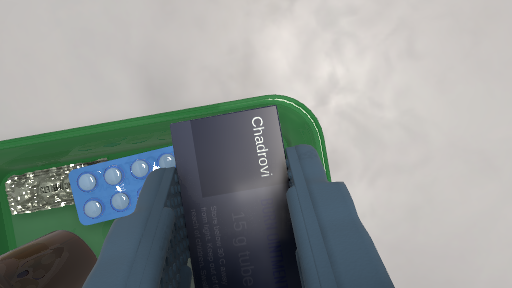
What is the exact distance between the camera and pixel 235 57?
0.934 ft

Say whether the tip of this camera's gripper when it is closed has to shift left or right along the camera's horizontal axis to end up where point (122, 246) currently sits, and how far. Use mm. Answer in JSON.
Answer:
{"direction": "left", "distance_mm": 27}

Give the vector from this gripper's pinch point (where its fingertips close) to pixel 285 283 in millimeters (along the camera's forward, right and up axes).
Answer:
(-11, 17, -31)

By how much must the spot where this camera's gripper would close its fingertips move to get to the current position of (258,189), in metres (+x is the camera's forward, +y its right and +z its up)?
(-0.008, 0.008, 0.001)

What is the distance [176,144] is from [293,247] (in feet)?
0.179

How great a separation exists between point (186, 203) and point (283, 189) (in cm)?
3.4

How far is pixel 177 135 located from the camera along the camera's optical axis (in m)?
0.148

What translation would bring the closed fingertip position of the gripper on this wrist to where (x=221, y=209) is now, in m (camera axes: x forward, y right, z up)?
(-0.008, -0.005, -0.006)

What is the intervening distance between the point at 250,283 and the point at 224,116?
0.059 meters

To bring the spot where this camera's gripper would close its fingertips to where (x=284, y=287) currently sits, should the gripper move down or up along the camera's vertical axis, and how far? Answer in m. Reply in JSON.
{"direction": "down", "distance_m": 0.032}

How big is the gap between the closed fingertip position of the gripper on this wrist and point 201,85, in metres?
0.148

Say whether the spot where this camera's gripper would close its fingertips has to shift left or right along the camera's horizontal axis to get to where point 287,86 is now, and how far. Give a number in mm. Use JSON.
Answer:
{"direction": "right", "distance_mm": 29}

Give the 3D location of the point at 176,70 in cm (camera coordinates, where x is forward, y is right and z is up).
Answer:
(28.6, -5.5, 5.1)

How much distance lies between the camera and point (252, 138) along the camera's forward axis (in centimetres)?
14.6

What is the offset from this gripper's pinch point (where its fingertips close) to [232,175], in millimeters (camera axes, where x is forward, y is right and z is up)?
(-7, -1, 6)

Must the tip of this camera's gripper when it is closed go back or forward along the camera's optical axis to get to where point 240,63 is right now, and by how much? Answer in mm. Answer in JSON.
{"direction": "forward", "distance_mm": 132}

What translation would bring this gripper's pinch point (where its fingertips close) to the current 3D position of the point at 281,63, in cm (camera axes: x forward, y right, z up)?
(13.1, 2.4, 7.2)

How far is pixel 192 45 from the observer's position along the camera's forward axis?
28.5 centimetres

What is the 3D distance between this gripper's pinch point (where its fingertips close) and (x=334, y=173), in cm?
14.6

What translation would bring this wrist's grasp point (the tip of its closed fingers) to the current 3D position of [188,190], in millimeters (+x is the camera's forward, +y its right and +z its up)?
(-7, -17, 0)
